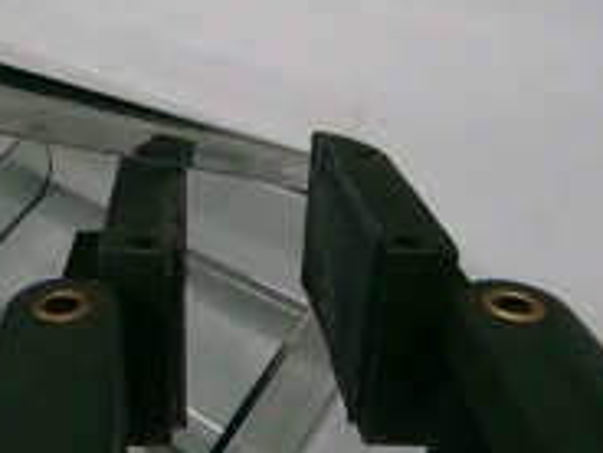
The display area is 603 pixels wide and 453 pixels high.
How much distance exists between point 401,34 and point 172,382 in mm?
208

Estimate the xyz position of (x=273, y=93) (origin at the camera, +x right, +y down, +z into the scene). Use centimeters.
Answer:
(-1.0, -4.7, 24.9)

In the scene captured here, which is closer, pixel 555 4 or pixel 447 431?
pixel 447 431

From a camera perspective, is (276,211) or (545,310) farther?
(276,211)

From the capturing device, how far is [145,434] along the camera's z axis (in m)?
0.077

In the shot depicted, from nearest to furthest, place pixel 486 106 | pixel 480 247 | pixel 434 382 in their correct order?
pixel 434 382 < pixel 480 247 < pixel 486 106

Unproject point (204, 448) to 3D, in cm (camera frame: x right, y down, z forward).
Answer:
(-2.4, 5.3, 17.6)

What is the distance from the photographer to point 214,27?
0.276m

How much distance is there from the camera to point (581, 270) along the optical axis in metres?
0.195

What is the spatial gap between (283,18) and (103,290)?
0.733ft

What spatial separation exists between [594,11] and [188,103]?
5.57 inches

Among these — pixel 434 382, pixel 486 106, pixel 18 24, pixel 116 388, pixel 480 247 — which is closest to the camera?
pixel 116 388

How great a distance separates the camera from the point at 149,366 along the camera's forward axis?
2.94 inches

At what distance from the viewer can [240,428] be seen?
0.132 meters

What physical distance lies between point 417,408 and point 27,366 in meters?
0.043

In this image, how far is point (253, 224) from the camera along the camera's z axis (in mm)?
214

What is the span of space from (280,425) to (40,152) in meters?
0.126

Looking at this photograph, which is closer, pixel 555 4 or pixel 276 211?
pixel 276 211

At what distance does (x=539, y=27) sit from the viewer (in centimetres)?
25.2

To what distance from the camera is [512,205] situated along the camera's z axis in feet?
0.688

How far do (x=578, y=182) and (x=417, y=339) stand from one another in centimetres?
15.1

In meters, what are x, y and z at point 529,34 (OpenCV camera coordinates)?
(0.075, -0.065, 0.250)

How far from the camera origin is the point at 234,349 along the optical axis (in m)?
0.191
